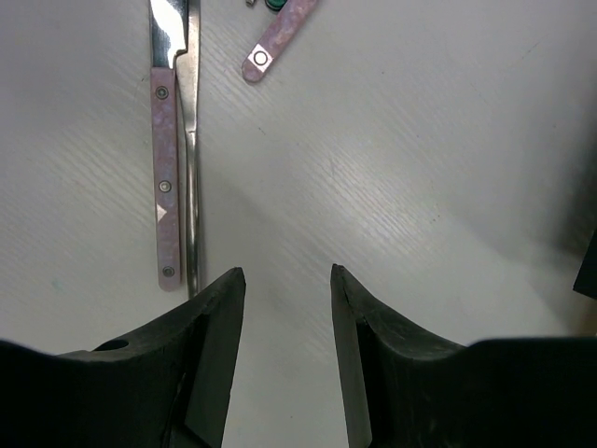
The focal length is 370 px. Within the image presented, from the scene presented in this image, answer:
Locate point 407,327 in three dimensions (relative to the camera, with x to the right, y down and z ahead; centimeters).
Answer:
(2.5, 2.3, 8.5)

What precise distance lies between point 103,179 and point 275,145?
0.092 metres

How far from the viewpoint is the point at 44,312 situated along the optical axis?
0.657 feet

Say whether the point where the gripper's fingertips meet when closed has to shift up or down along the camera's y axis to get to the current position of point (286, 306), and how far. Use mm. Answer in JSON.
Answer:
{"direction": "down", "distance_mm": 28}

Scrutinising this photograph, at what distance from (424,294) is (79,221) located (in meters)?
0.203

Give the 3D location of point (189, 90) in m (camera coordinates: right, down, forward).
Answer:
(-0.056, -0.069, 0.186)

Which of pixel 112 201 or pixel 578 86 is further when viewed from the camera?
pixel 578 86

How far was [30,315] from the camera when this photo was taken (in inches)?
7.86

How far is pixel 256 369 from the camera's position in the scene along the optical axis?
0.226 m

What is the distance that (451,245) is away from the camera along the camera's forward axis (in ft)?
0.742

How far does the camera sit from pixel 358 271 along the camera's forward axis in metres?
0.221

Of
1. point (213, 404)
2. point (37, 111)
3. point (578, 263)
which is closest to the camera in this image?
point (213, 404)

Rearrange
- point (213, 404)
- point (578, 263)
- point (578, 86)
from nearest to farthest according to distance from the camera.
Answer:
1. point (213, 404)
2. point (578, 86)
3. point (578, 263)

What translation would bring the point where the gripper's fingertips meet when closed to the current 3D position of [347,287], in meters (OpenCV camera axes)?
(0.020, 0.000, -0.033)

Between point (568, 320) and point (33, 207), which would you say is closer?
point (33, 207)

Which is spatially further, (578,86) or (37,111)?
(578,86)

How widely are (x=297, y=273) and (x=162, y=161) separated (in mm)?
96

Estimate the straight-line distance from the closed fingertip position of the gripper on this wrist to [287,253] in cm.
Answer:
6.4

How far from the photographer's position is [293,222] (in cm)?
21.0

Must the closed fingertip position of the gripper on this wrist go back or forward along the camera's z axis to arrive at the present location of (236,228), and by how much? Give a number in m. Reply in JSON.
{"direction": "forward", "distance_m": 0.057}

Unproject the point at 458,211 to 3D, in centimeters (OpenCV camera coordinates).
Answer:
(9.6, -0.9, 22.2)

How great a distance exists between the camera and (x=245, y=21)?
0.605 feet

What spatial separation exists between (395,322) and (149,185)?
15.4cm

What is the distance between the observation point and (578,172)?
0.745ft

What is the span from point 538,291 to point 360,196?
141 millimetres

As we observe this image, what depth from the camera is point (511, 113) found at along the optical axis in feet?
0.699

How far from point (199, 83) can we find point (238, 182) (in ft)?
0.177
